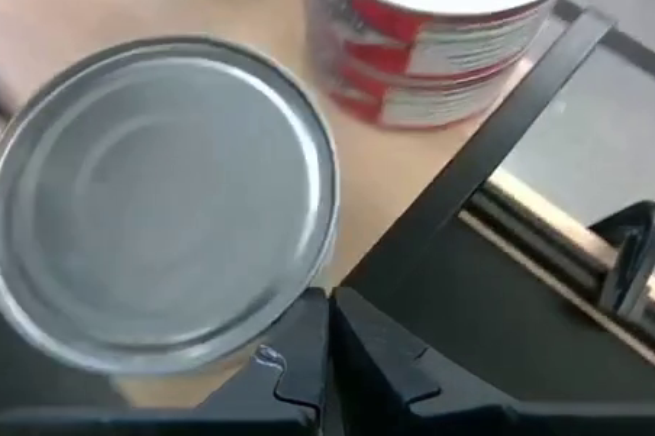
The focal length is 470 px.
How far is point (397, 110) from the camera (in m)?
0.165
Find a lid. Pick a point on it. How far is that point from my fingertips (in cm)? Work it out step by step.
Where the fingertips would meet: pixel (340, 315), depth ≈ 10.9 cm
Lid: pixel (160, 193), depth ≈ 11.4 cm
Forward = object depth - fingertip depth = 11.4 - 10.9 = 0.5 cm
Right of the fingertips ≈ -4.3 cm
Down from the fingertips ≈ -2.9 cm
Straight-line distance = sqrt(forward^2 + right^2 + down^2) = sqrt(0.5^2 + (-4.3)^2 + (-2.9)^2) = 5.2 cm
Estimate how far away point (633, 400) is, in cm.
27.9
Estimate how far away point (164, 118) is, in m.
0.117
